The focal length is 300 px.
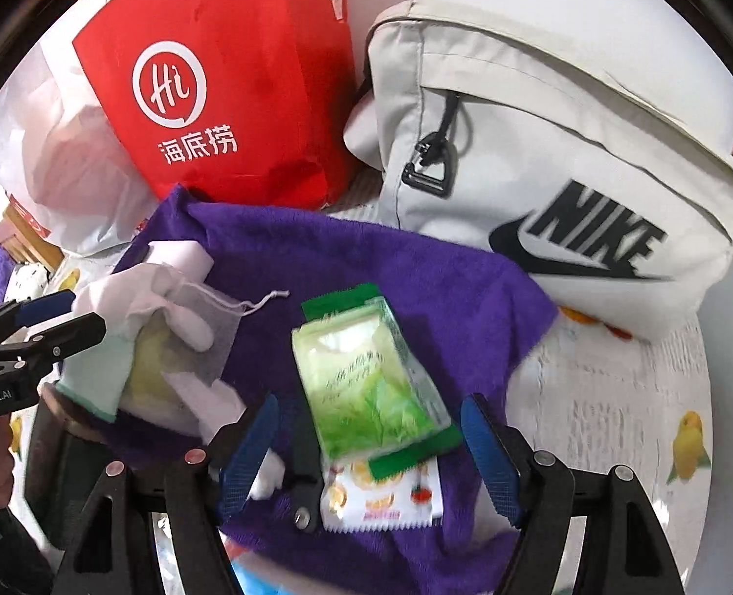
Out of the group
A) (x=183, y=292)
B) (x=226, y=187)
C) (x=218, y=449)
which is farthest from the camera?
(x=226, y=187)

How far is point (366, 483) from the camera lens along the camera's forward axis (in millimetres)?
133

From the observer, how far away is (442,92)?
5.49 inches

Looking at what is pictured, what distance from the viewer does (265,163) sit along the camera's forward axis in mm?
217

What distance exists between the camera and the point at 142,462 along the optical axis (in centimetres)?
12.7

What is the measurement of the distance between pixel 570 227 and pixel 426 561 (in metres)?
0.19

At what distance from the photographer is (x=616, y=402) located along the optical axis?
15.1 centimetres

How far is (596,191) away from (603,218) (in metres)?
0.02

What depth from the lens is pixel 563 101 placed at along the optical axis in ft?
0.36

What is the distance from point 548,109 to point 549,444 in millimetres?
195

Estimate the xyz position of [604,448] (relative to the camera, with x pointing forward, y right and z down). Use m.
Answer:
(0.136, 0.161, 0.099)

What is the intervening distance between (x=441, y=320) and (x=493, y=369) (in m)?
0.05

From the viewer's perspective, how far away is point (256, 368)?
0.613ft

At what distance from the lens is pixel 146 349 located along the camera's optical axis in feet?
0.52

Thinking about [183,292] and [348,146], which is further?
[348,146]

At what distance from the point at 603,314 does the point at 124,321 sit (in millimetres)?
334

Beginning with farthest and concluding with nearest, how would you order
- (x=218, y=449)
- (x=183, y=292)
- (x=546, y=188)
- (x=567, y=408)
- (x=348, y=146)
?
1. (x=348, y=146)
2. (x=183, y=292)
3. (x=567, y=408)
4. (x=546, y=188)
5. (x=218, y=449)

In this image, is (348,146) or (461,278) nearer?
(461,278)

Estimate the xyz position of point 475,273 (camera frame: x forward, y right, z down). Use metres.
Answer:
(0.181, 0.068, -0.016)

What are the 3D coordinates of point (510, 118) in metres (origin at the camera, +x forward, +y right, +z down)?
(0.127, 0.076, -0.097)

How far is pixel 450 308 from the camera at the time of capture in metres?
0.19

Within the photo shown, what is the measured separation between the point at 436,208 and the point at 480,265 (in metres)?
0.05

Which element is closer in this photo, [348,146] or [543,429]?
[543,429]
